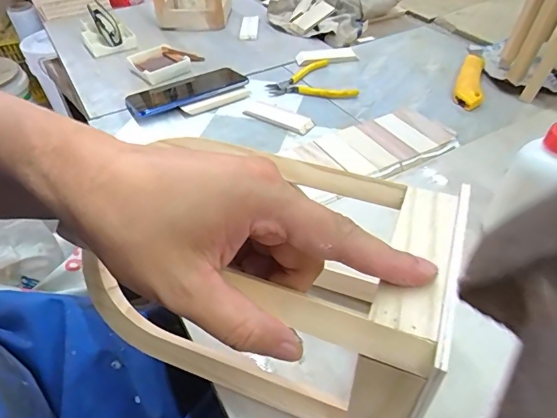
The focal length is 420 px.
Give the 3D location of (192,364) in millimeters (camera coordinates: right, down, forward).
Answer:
(-58, 106, 283)

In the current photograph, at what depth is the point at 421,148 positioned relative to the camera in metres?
0.472

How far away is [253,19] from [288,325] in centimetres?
70.1

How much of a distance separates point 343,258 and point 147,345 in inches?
7.01

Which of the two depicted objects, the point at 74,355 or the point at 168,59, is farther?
the point at 168,59

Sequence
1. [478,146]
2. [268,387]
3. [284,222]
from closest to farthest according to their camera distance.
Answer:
[284,222]
[268,387]
[478,146]

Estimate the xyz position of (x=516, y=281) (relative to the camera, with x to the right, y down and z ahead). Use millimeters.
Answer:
(58, 18, 100)

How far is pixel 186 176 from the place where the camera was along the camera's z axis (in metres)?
0.179

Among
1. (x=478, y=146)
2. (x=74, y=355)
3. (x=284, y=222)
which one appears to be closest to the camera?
(x=284, y=222)

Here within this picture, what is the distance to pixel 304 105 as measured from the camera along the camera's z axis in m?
0.572

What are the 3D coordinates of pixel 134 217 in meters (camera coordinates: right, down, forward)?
(-0.061, 0.004, 0.177)

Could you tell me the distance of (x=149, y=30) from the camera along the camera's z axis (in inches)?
36.41

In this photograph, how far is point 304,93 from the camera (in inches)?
23.10

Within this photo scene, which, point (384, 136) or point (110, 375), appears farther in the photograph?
point (384, 136)

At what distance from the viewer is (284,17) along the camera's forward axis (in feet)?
2.565

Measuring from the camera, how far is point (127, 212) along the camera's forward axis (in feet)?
0.584

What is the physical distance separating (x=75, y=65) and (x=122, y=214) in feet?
1.953

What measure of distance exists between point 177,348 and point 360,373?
14.4cm

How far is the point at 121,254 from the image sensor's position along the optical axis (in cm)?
17.8

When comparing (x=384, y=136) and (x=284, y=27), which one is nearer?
(x=384, y=136)

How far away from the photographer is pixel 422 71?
63.3 cm

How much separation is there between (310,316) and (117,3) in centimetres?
89.8

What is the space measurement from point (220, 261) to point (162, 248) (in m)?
0.027
